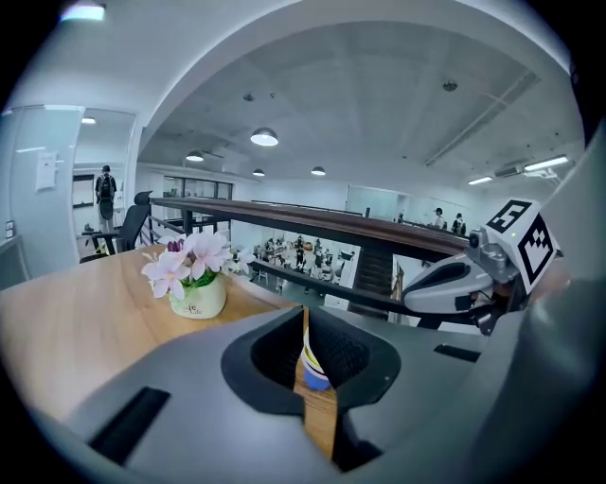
### For this image, determine the depth of the point at (383, 183). Use metres. Use a full sentence.
The point at (383, 183) sits 4.49 m from the camera.

### Is the point at (406, 123) at less than 5 m from the camera? Reply YES or NO.
YES.

### Camera-to-point at (370, 201) range? Use metres. Use a full sentence.
As far as I can tell, the point at (370, 201) is 5.29 m from the camera.

